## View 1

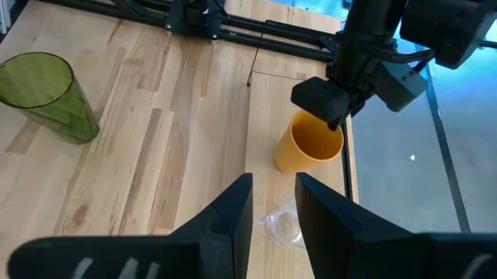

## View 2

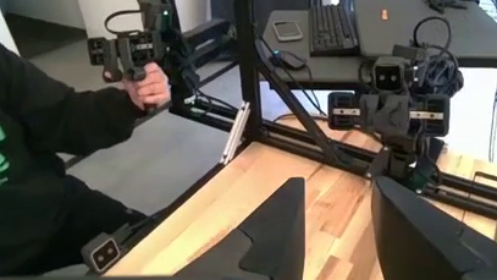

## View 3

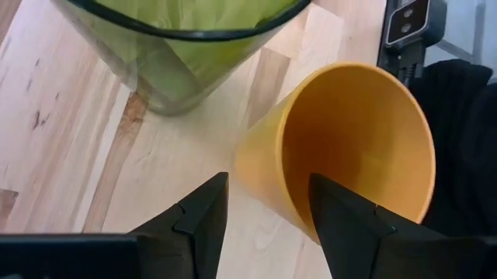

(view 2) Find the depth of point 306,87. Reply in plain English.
Somewhere near 1150 millimetres.

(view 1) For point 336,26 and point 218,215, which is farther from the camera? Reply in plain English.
Point 336,26 is the farther one.

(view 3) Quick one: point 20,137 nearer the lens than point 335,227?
No.

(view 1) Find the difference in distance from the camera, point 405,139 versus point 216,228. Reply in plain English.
Around 1739 millimetres deeper.

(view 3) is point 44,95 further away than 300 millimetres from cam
No.

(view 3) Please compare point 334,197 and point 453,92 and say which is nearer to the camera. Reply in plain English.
Point 334,197 is nearer.

